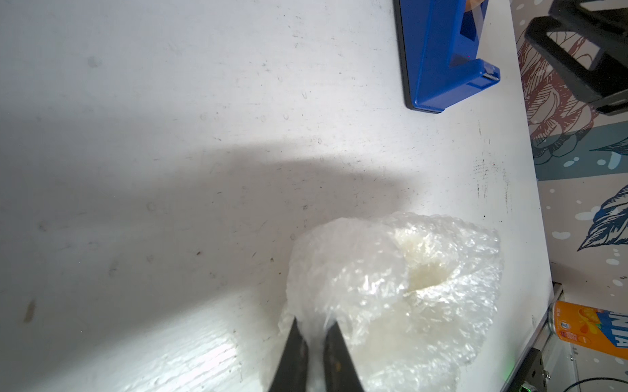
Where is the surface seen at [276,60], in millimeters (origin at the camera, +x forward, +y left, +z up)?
(157, 26, 88)

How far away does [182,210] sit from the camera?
4.79 inches

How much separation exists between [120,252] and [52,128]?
0.188ft

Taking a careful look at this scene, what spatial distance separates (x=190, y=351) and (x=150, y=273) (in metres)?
0.04

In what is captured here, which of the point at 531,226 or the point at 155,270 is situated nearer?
the point at 155,270

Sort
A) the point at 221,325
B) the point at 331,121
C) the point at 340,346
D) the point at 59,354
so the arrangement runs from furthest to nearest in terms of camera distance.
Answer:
the point at 331,121 → the point at 221,325 → the point at 59,354 → the point at 340,346

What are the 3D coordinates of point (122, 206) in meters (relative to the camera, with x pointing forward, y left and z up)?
(0.108, 0.092, -0.005)

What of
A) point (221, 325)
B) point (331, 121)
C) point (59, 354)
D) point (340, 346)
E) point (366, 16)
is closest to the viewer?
point (340, 346)

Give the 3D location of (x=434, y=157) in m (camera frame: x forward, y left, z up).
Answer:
(0.260, -0.139, 0.041)

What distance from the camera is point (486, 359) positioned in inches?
11.74

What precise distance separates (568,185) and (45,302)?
0.74m

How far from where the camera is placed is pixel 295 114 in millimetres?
162

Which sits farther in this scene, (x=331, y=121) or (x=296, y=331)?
(x=331, y=121)

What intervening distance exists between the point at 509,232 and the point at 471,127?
178 mm

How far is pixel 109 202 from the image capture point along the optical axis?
0.348ft

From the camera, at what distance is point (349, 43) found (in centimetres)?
19.7

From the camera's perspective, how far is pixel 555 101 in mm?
459

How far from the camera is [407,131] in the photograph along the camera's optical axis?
235mm

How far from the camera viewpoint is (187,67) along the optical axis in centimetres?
12.6

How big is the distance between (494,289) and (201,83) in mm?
223

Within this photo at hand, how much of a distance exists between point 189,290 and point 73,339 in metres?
0.04

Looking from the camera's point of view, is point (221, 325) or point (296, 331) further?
point (221, 325)

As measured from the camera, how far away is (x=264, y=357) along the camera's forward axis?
0.14 metres
